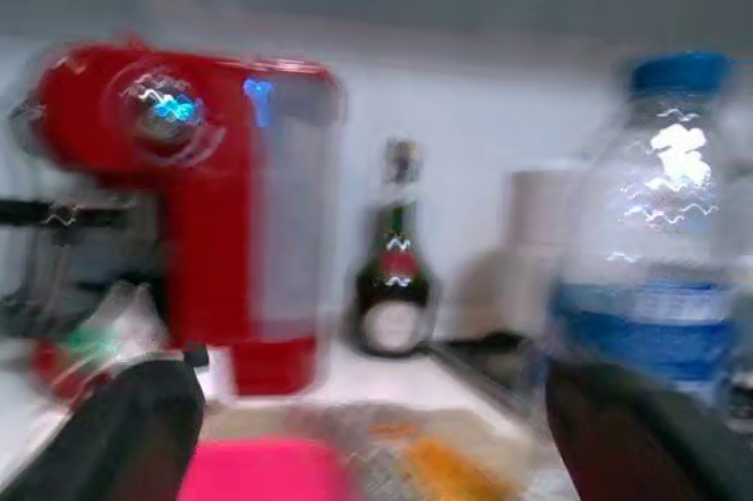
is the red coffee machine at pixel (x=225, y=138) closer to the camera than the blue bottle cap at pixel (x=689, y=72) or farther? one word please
Farther.
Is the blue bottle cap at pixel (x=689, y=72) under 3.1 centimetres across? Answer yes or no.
Yes.
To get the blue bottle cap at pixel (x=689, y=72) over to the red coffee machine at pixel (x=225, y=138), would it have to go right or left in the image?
Left.
